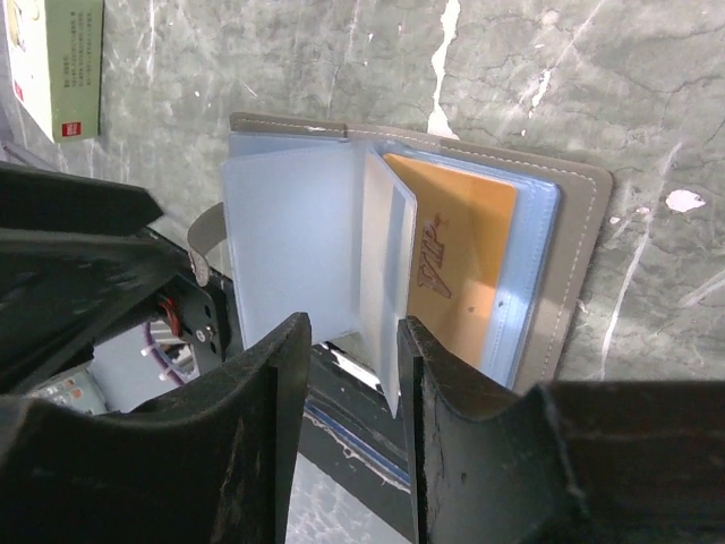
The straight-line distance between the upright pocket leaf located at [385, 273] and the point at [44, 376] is twelve centimetres.
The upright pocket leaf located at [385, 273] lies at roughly sixteen centimetres from the camera.
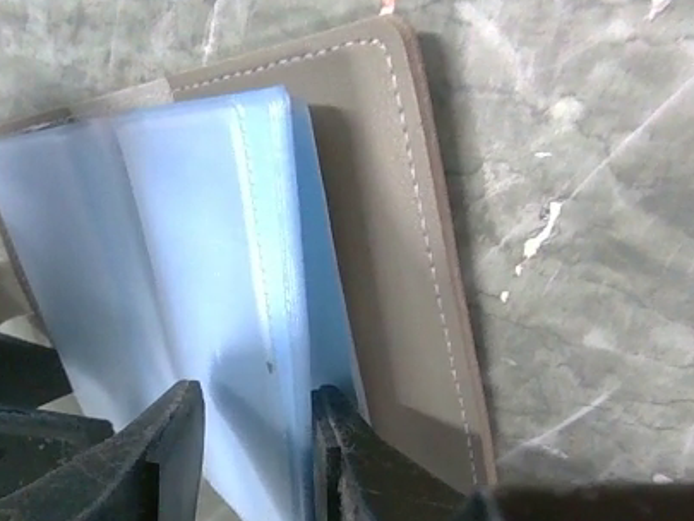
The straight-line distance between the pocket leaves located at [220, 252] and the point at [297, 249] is two centimetres.
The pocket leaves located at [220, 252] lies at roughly fourteen centimetres from the camera.
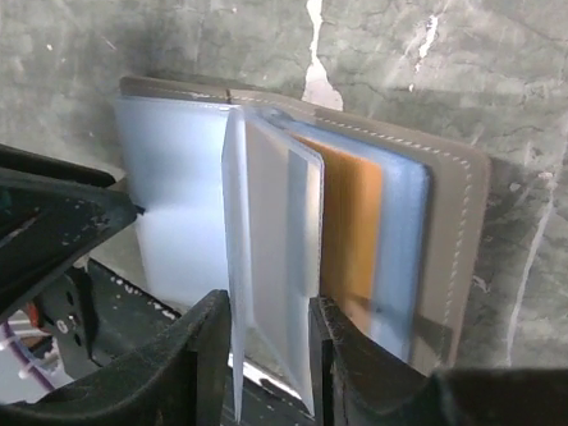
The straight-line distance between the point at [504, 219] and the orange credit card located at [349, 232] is four centimetres.
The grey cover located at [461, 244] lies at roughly fourteen centimetres from the camera.
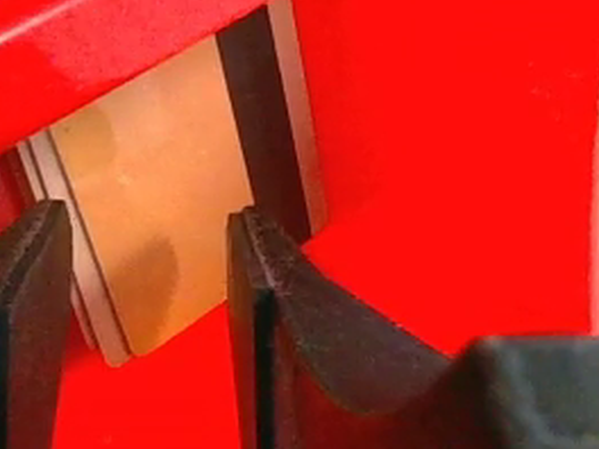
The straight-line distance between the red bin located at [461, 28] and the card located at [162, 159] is six centimetres.
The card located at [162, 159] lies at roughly sixteen centimetres from the camera.
